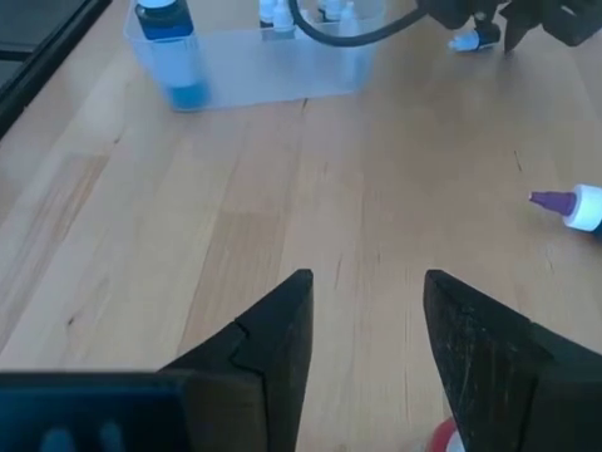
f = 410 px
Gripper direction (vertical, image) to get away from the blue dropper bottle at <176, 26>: down.
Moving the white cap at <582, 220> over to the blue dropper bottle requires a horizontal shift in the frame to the left.
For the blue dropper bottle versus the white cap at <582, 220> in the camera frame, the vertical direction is up.
